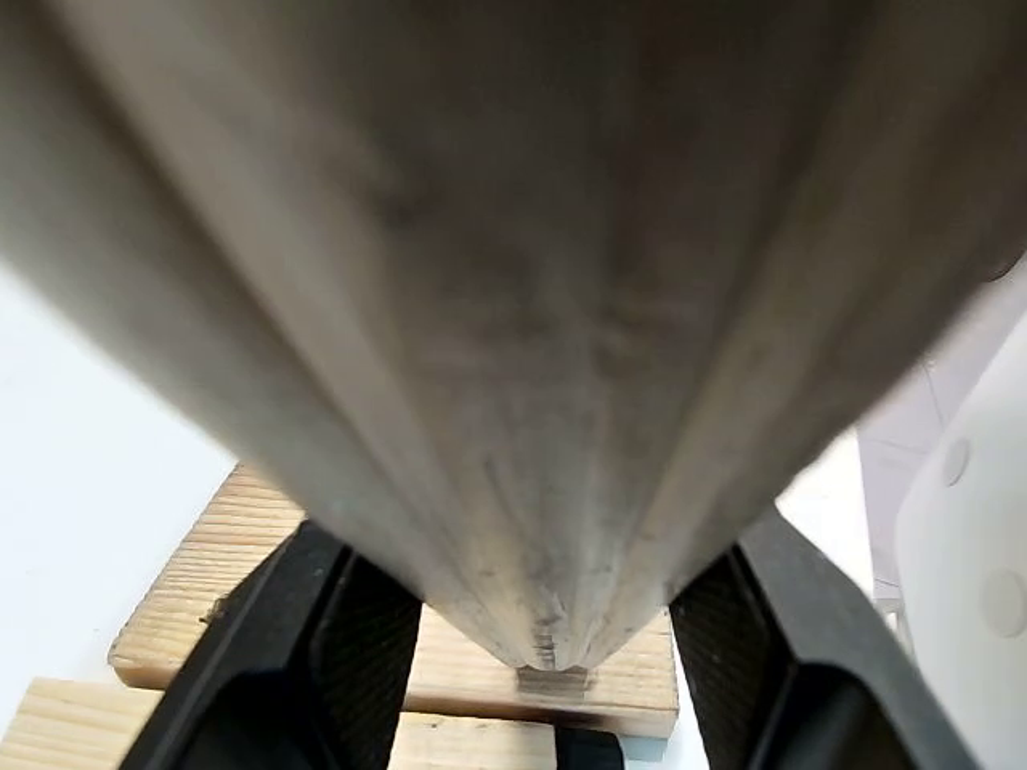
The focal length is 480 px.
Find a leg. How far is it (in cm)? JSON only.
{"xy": [514, 291], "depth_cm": 3.8}
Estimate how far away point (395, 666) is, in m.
0.07
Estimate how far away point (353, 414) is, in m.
0.05
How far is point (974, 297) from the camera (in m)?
0.04
